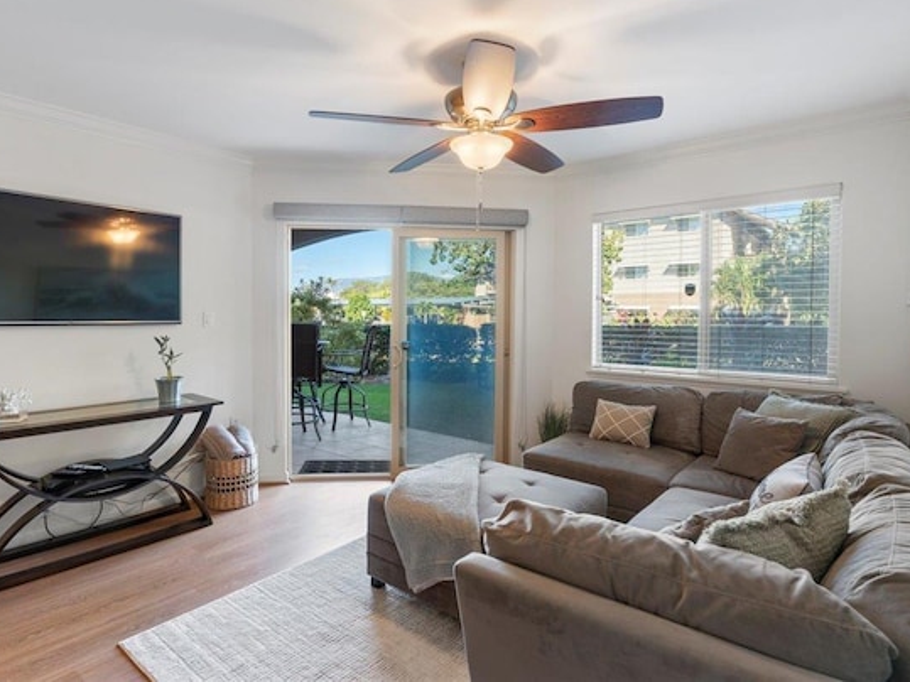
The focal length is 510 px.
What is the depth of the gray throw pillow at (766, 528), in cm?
126.6
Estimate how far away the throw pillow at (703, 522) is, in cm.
154.6
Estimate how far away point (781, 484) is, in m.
1.93
